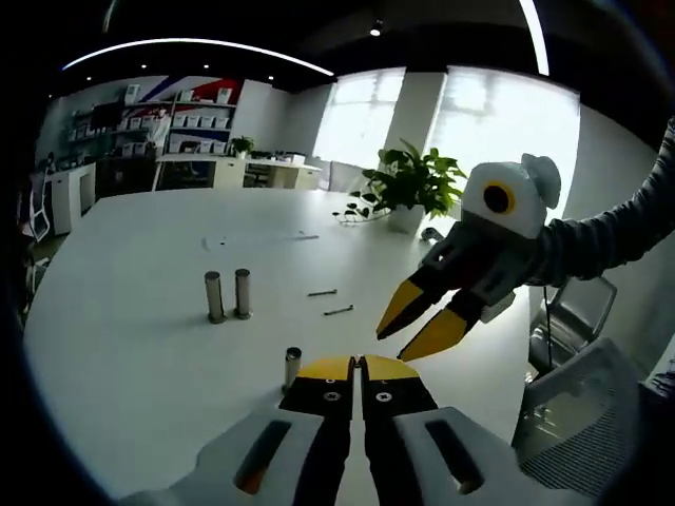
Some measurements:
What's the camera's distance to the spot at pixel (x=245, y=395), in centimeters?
approximately 16.7 cm
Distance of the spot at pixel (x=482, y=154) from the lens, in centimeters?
approximately 209.5 cm
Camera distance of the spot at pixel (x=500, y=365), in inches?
approximately 11.0 in
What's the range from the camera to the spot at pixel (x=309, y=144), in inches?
approximately 166.5 in
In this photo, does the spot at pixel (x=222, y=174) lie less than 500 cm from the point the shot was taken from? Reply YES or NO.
YES
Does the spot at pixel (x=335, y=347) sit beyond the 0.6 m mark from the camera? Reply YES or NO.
NO
